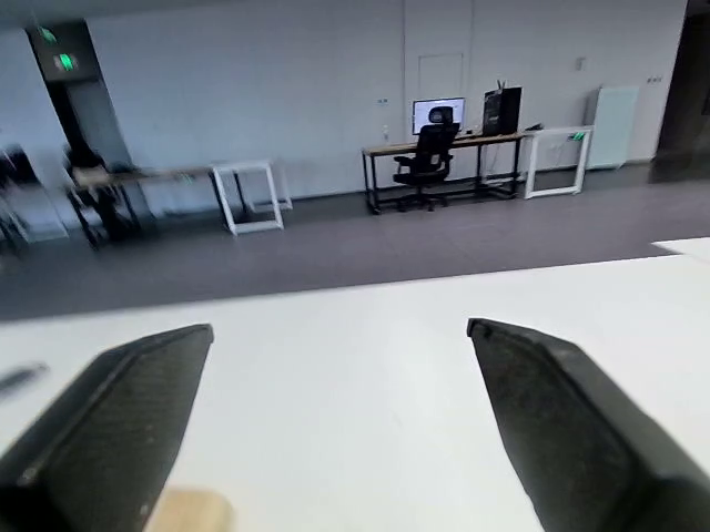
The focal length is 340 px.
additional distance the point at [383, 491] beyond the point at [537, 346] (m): 0.102
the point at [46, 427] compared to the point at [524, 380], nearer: point at [46, 427]
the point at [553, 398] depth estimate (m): 0.063
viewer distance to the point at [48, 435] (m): 0.049
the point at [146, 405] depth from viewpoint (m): 0.068
